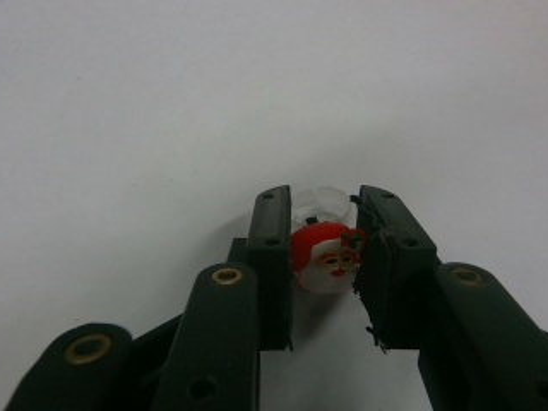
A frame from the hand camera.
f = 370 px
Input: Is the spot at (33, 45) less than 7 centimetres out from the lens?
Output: no
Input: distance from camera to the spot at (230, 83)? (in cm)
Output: 15.0 centimetres
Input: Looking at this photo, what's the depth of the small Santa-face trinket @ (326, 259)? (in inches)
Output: 3.5 inches
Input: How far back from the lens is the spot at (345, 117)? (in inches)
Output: 5.6 inches
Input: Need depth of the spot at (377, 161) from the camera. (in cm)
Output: 13.5 centimetres
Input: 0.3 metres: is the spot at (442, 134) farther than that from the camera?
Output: no
